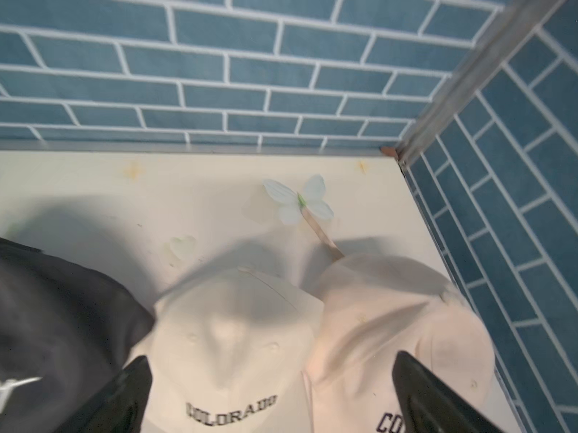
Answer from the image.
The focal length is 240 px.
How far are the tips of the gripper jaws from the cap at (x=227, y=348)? 4.6 in.
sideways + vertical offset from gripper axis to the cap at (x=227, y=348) 1.3 in left; 3.3 in down.
